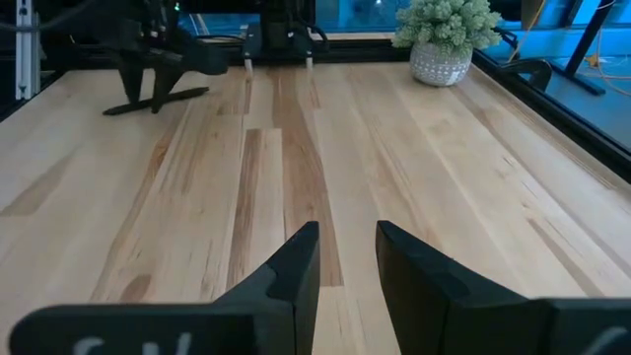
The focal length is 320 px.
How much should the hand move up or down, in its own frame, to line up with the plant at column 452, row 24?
Up: 9.9 cm.
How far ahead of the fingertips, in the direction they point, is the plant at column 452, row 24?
Around 37.8 cm.
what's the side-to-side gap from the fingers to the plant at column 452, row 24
Right: 16.4 cm.
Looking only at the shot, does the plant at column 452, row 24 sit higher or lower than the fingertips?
Higher.
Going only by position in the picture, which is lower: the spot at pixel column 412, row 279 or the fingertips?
The spot at pixel column 412, row 279.
